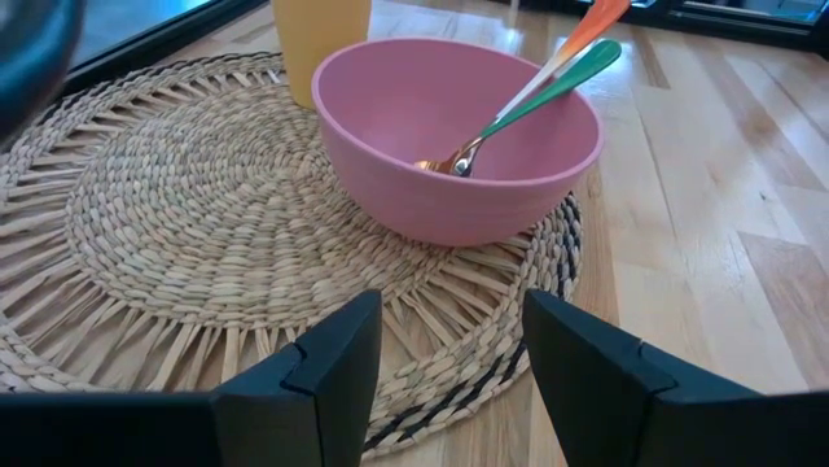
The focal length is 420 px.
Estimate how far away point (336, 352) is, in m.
0.070
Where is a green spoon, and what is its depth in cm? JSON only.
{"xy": [605, 51], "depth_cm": 23.4}
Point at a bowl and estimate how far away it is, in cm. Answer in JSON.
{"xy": [409, 92], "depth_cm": 27.4}
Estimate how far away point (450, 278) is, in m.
0.226
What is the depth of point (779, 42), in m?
0.573
